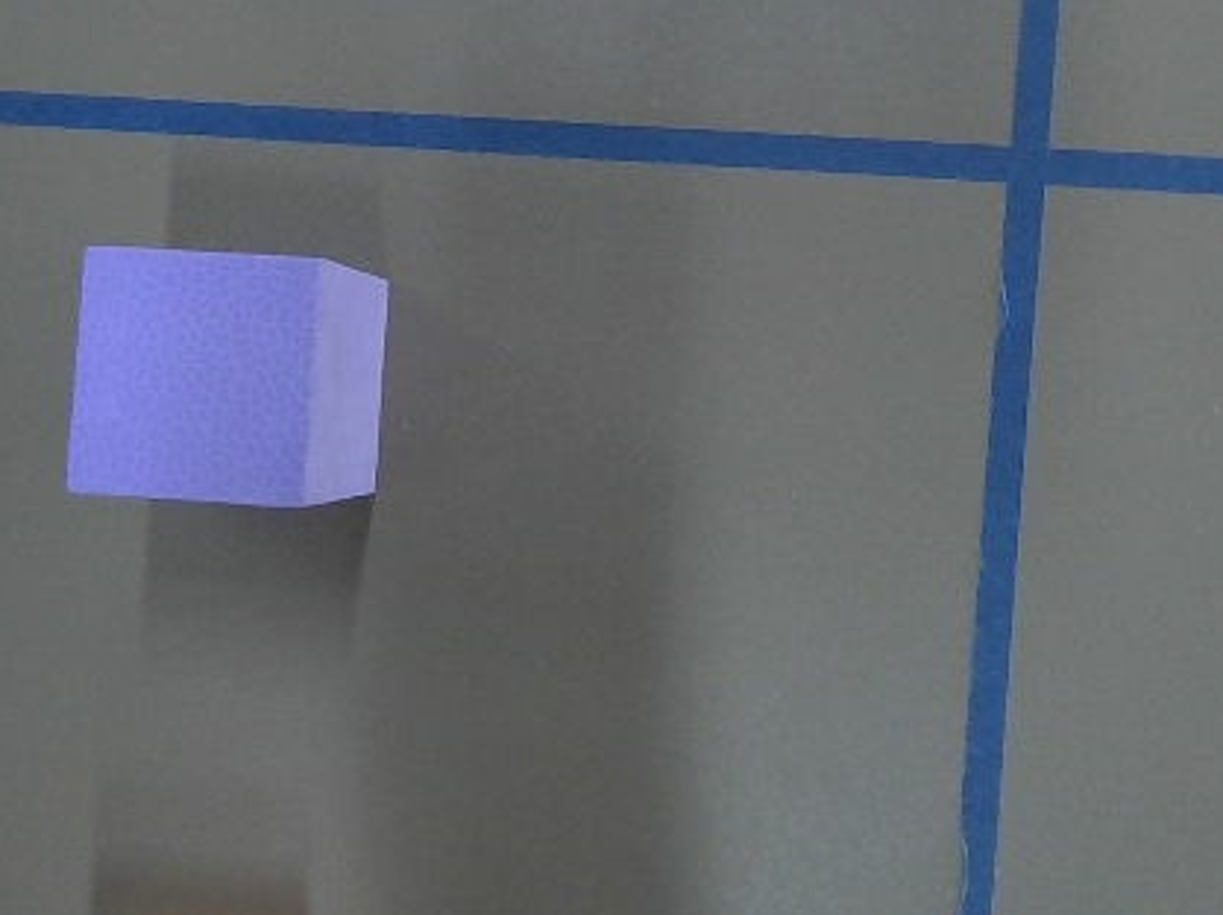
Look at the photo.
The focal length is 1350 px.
The purple block near (x=230, y=368) measures 7.8 cm across.
